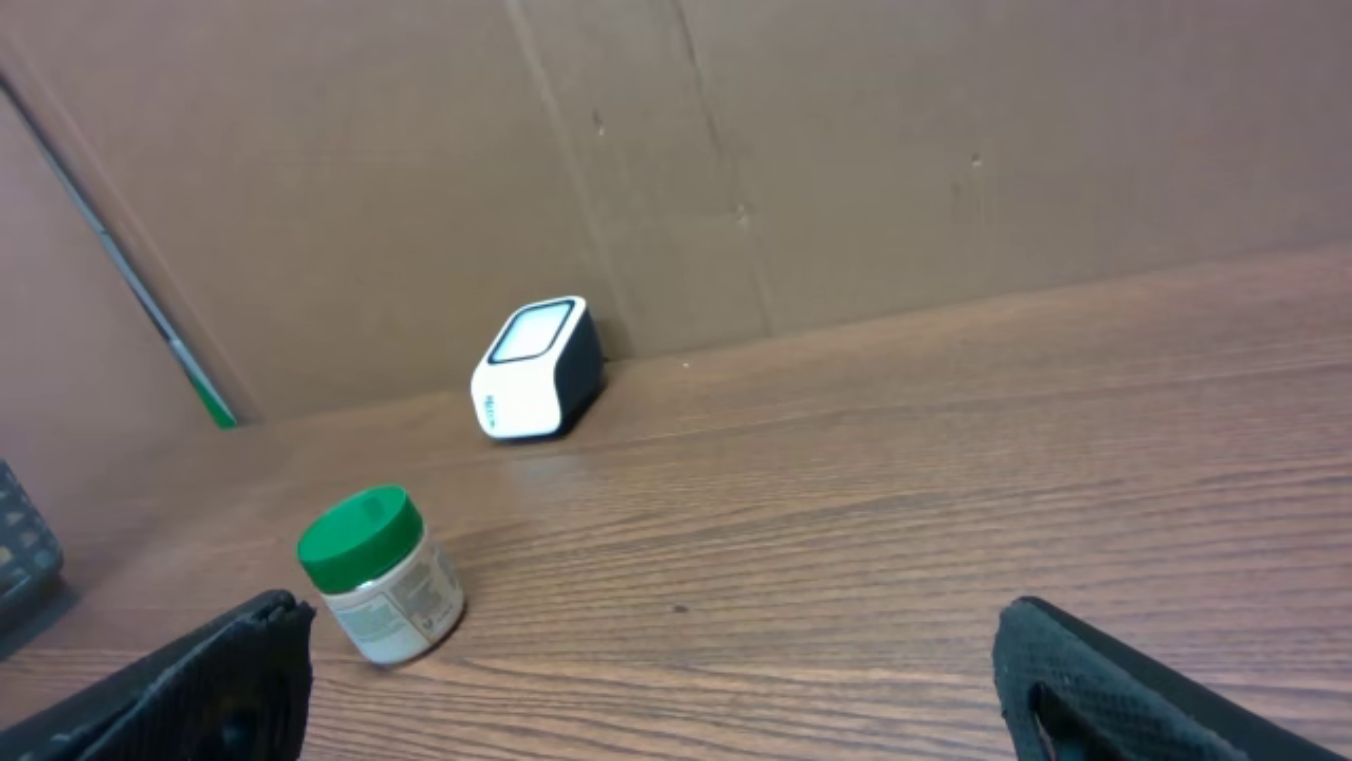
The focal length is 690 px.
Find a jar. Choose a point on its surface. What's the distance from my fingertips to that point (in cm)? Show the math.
Where the fingertips would meet: at (668, 629), depth ≈ 9.5 cm
Jar: at (372, 559), depth ≈ 36.7 cm
Ahead = object depth - fingertip depth = 36.7 - 9.5 = 27.2 cm
Right of the fingertips ≈ -16.0 cm
Down from the fingertips ≈ 6.3 cm
Straight-line distance = √(ahead² + right² + down²) = √(27.2² + (-16.0)² + 6.3²) = 32.2 cm
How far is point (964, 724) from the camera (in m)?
0.260
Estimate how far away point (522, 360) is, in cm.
59.8
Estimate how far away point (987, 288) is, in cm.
56.8
